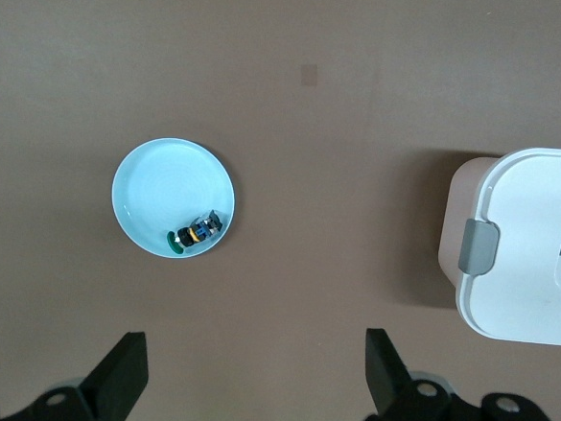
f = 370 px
Right now, the white lidded box at pixel <533, 251> is 38.8 centimetres from the gripper tips.
